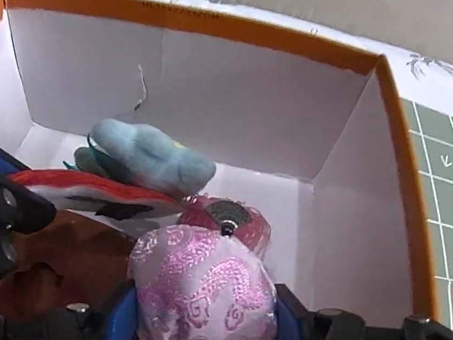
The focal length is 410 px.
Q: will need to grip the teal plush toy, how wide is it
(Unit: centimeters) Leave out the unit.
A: 2.5
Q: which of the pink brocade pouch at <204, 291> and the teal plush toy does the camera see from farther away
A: teal plush toy
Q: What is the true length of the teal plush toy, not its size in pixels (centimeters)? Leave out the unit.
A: 5.5
